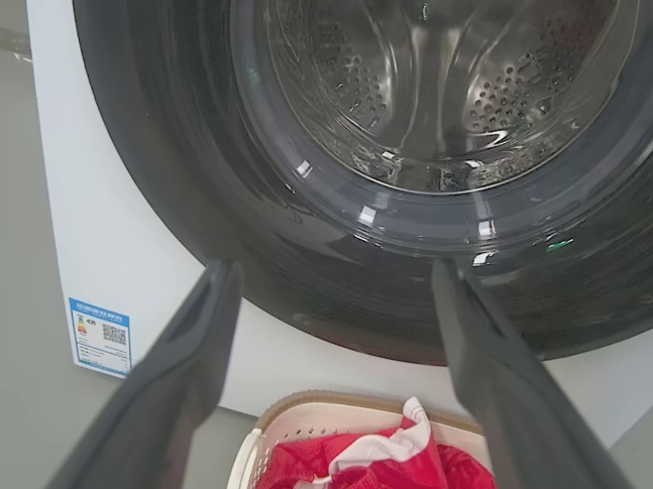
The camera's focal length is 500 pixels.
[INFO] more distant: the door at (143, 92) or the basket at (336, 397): basket
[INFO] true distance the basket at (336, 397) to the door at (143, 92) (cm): 33
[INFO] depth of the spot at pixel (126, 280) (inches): 19
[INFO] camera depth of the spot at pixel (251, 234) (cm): 39
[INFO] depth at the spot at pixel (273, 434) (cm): 49
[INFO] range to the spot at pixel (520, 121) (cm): 37
